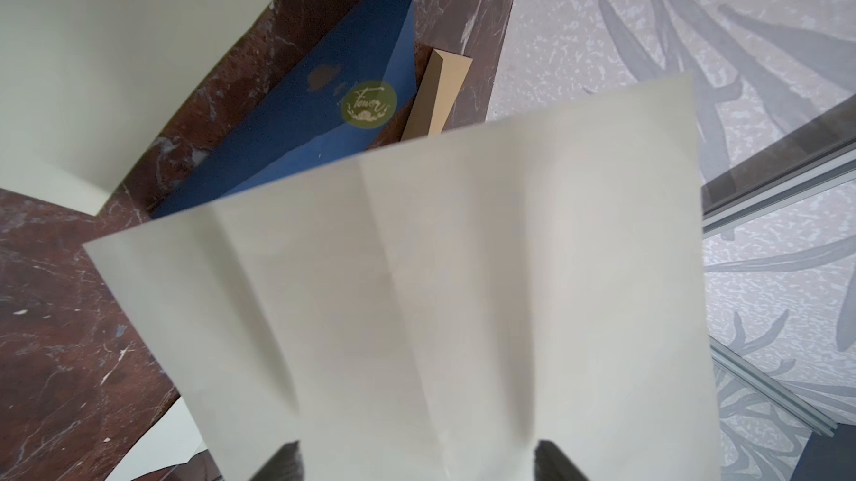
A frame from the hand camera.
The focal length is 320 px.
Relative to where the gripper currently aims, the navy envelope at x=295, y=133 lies seven centimetres to the left and eight centimetres up.
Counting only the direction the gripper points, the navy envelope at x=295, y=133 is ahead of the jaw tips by twelve centimetres.
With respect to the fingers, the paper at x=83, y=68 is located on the left.
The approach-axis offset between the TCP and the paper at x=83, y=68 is seven centimetres.
